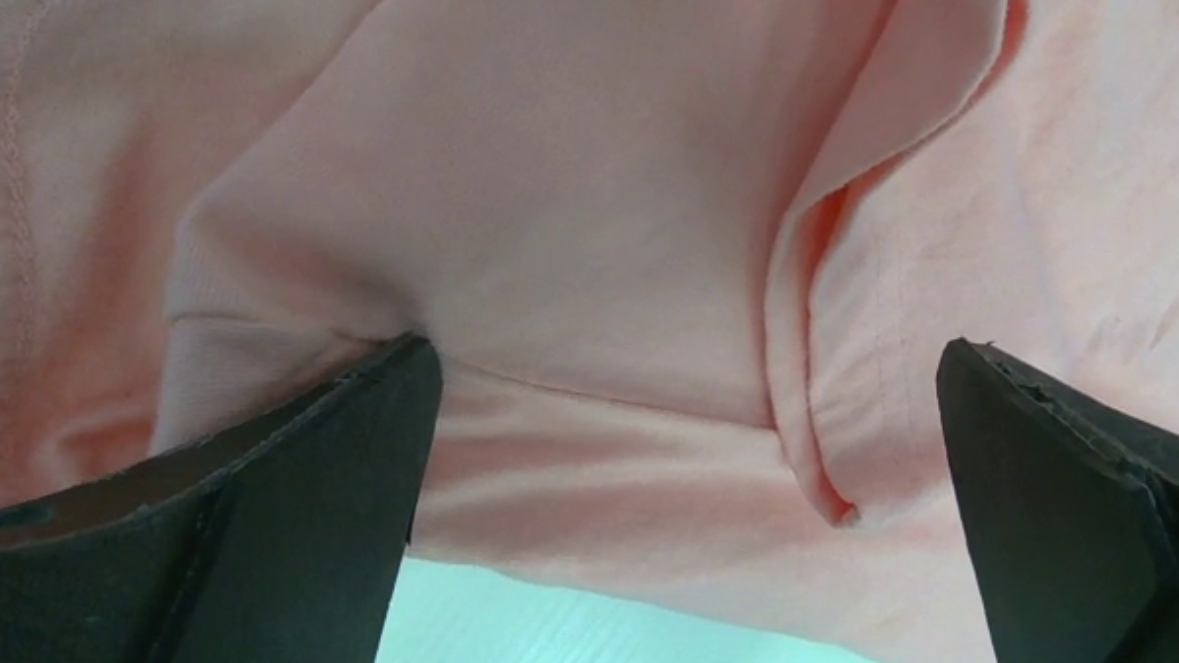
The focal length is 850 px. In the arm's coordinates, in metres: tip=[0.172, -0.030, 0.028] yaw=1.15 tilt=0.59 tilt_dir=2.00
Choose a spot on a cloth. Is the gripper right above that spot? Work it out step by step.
Cloth: at (700, 89)
Where the gripper would land: (662, 311)
Gap right in the picture ~ 0.009 m
Gap up in the picture ~ 0.042 m
Picture right, in the arm's axes = (cos(yaw), sin(yaw)) = (cos(1.15), sin(1.15)) = (0.408, 0.913)
Picture up, in the arm's axes = (-sin(yaw), cos(yaw)) = (-0.913, 0.408)
Move = gap right * picture right + gap up * picture up = 0.009 * (0.408, 0.913) + 0.042 * (-0.913, 0.408) = (-0.035, 0.025) m
Target = tip + move = (0.172, -0.030) + (-0.035, 0.025) = (0.137, -0.005) m
Distance to move = sqrt((-0.035)**2 + 0.025**2) = 0.043 m
Lined up (within 0.02 m)? 0.043 >= 0.02, so no
